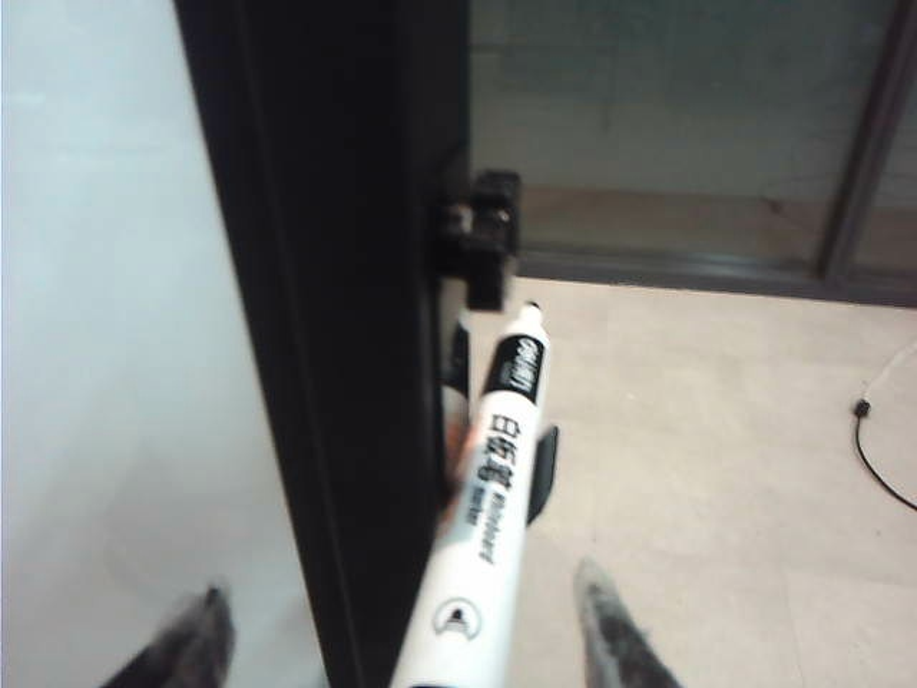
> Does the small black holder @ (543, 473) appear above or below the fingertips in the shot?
Above
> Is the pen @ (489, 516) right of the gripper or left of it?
Right
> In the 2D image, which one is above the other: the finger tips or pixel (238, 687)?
The finger tips
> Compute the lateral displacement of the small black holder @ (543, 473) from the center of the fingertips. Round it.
1 inch right
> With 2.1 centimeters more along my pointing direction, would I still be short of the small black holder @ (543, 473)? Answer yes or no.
Yes
